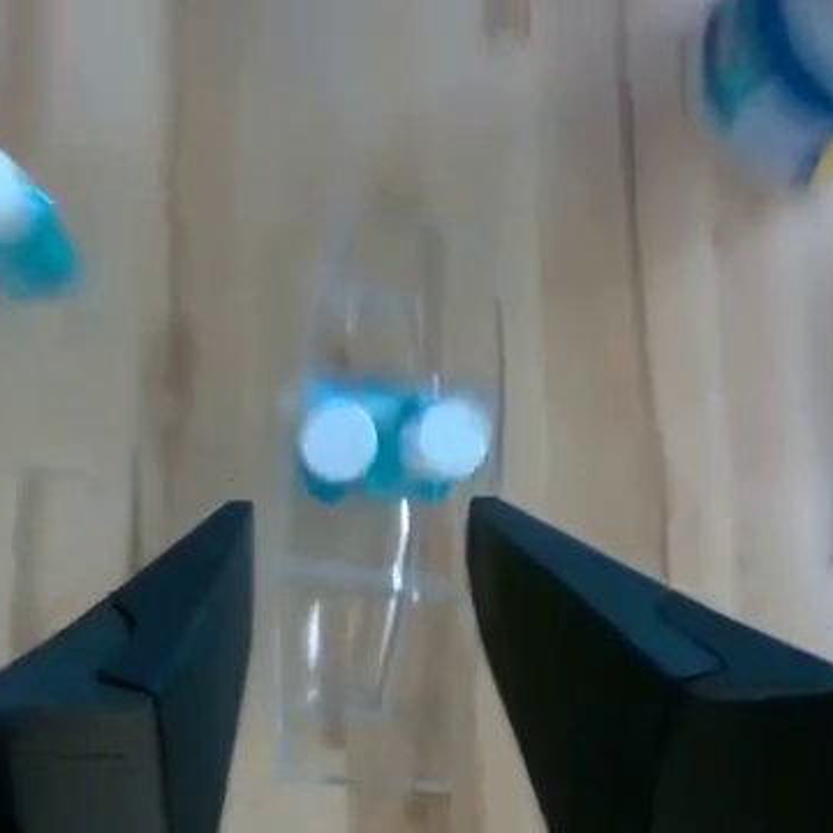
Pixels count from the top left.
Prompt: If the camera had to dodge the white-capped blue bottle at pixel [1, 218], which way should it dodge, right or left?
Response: right

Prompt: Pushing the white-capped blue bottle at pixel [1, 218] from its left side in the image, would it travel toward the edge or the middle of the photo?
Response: the middle

